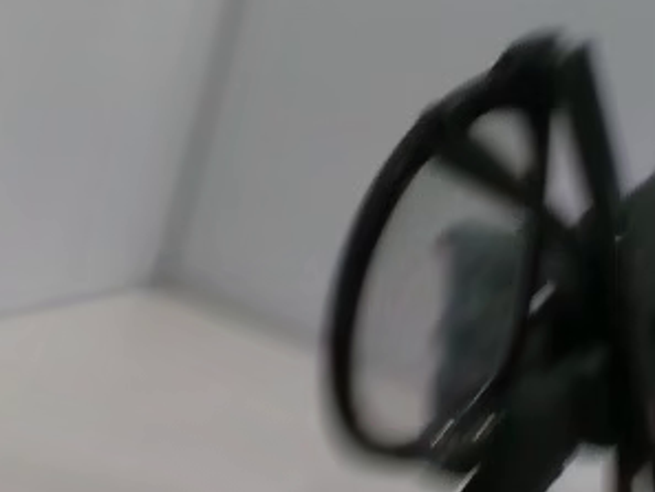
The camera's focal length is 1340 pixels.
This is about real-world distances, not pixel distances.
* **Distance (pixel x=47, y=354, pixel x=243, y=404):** 10.3 centimeters
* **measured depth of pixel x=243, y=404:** 71.0 centimeters
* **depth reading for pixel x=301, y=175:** 85.6 centimeters
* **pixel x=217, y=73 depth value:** 86.7 centimeters
